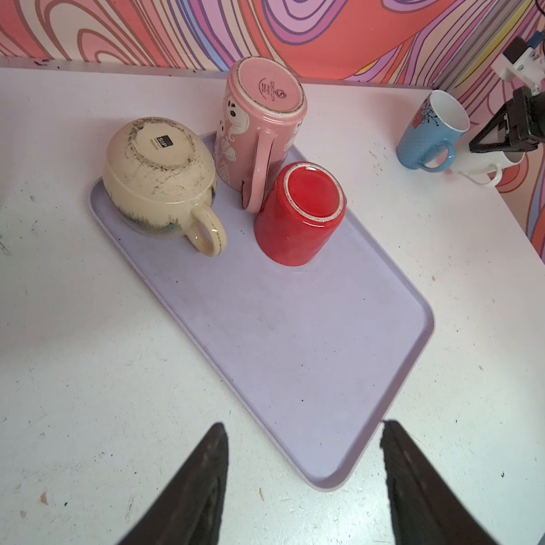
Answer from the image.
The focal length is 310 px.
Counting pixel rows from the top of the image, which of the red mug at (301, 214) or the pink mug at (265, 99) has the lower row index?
The pink mug.
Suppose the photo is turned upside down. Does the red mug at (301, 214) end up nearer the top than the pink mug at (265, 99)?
Yes.
